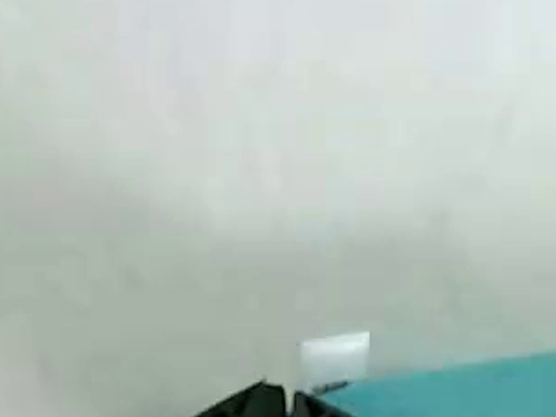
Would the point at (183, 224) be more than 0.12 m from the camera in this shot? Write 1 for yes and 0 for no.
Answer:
1
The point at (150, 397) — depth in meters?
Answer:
approximately 0.20 m
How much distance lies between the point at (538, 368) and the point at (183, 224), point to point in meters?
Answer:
approximately 0.08 m
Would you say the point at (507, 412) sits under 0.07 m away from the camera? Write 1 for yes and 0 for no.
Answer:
0
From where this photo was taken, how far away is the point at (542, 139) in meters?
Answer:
approximately 0.18 m
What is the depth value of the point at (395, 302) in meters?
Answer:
approximately 0.19 m
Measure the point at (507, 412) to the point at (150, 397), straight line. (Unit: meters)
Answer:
approximately 0.08 m
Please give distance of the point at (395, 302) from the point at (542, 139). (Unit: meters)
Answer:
approximately 0.05 m
